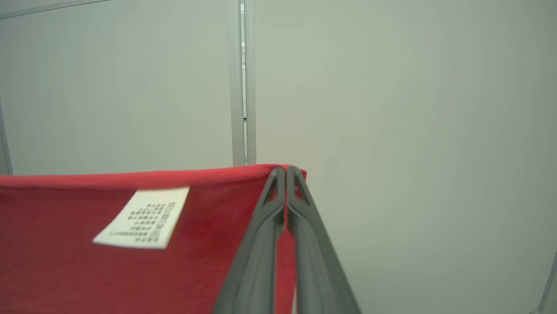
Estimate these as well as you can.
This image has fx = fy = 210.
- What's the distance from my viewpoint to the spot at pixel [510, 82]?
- 565 mm
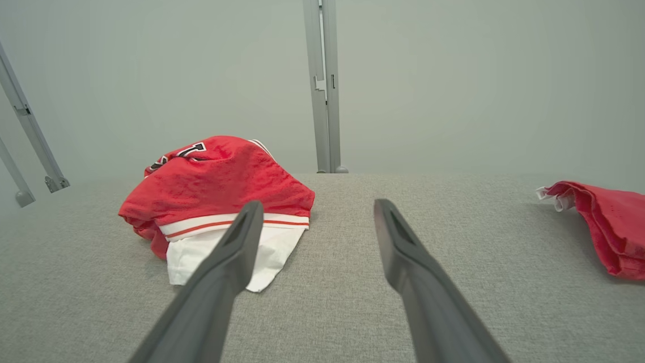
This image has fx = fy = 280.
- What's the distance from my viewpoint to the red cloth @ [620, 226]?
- 254 mm
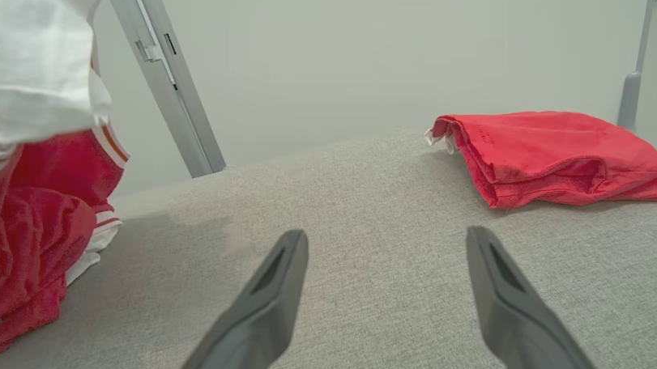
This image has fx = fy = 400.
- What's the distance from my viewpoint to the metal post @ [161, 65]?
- 749 mm
